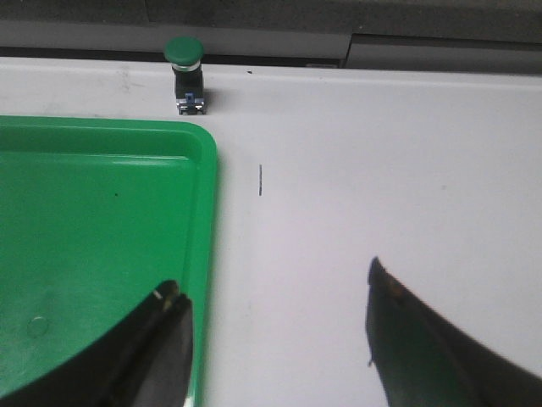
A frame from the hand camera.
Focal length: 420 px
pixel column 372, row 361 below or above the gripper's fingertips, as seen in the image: below
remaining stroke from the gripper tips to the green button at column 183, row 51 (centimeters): 33
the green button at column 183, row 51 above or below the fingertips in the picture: above
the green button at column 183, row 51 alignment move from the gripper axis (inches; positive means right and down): (-3, -2)
